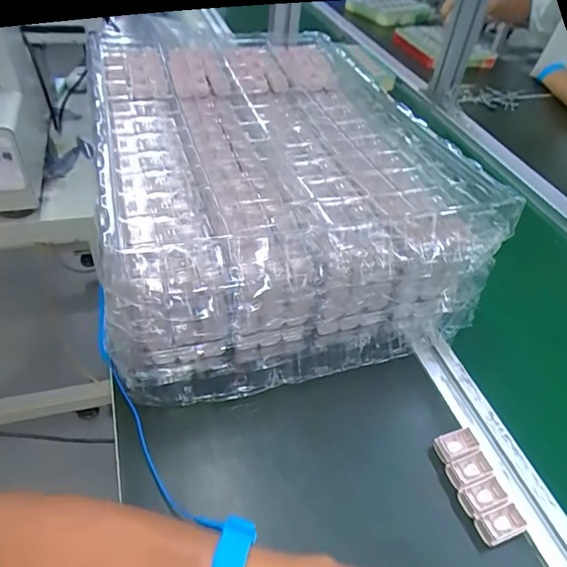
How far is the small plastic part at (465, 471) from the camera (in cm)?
39.5
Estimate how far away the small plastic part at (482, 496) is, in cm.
38.0
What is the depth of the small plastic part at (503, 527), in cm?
36.6
